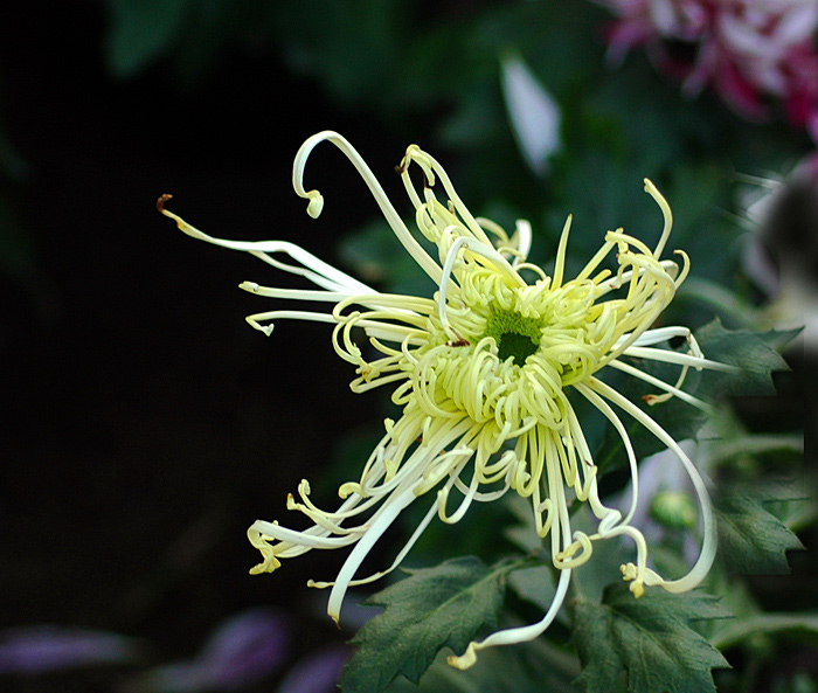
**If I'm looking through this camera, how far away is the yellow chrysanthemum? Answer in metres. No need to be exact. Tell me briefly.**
Depth: 0.30 m.

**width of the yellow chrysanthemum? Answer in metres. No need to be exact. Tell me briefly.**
Something like 0.12 m.

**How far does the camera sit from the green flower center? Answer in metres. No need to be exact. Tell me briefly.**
Estimated at 0.31 m.

